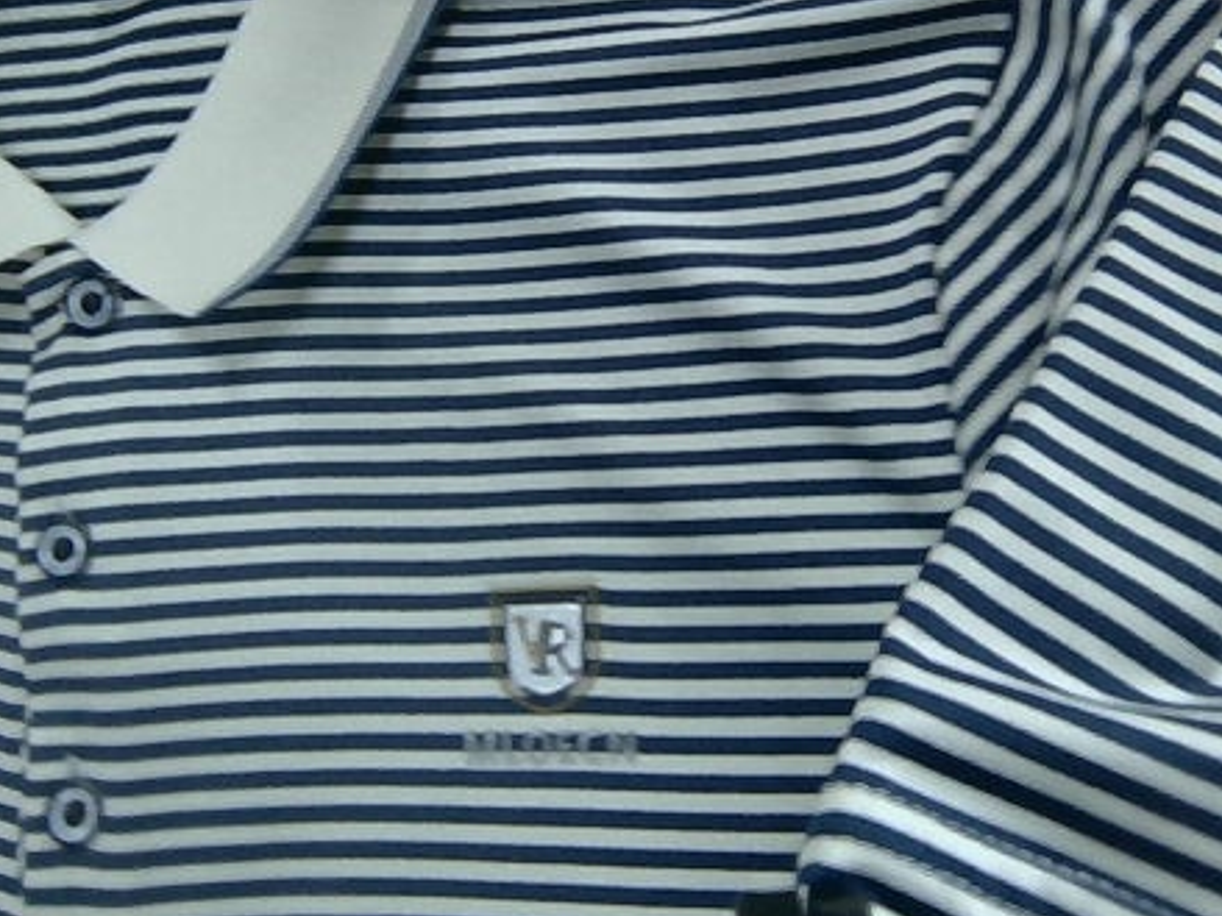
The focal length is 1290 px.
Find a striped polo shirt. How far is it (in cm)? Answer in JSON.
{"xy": [533, 402], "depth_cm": 24.1}
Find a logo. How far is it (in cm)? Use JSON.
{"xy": [544, 627], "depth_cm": 23.3}
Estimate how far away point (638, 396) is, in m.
0.24
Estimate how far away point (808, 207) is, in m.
0.24
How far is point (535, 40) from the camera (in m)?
0.26
